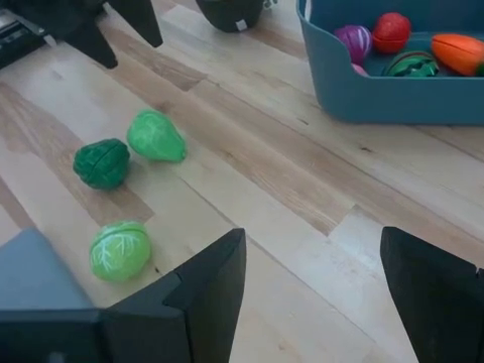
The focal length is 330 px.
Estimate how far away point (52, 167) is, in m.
0.374
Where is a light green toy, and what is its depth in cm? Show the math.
Location: (119, 251)
Edges: (120, 222), (120, 280)
Span in the image = 280 − 222 = 58 px
Real span ≈ 4.8 cm
Depth = focal length × real span ÷ span in the image = 330 × 4.8 ÷ 58 = 27.3 cm
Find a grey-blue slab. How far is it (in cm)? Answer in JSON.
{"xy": [21, 278], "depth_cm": 28.6}
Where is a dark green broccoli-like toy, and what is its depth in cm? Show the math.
Location: (102, 159)
Edges: (101, 141), (101, 189)
Span in the image = 189 − 141 = 48 px
Real span ≈ 4.8 cm
Depth = focal length × real span ÷ span in the image = 330 × 4.8 ÷ 48 = 33.0 cm
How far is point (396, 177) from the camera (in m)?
0.318
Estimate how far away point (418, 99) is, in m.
0.306
